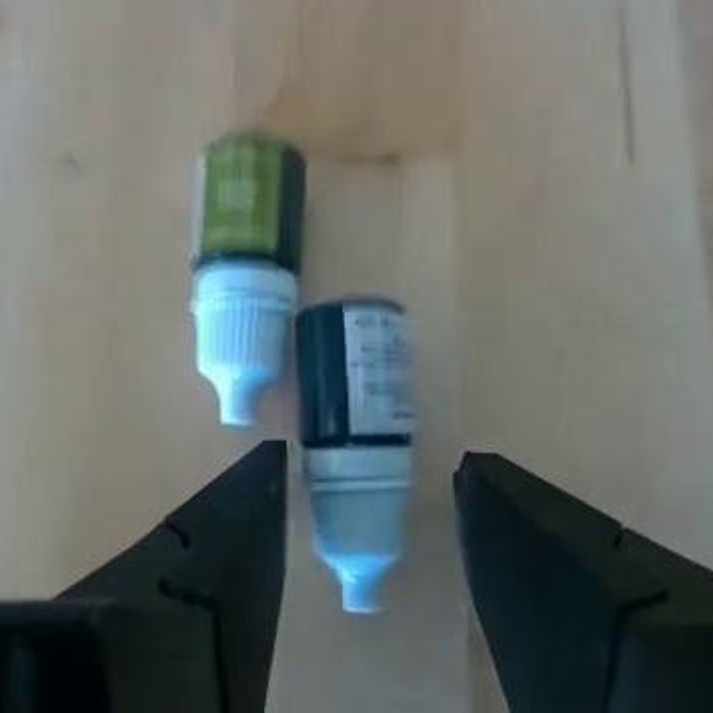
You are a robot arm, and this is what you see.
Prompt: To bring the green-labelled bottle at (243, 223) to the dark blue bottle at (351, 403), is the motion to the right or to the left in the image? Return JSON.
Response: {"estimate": "right"}

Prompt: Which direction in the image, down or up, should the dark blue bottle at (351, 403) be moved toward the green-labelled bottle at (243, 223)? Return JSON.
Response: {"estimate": "up"}

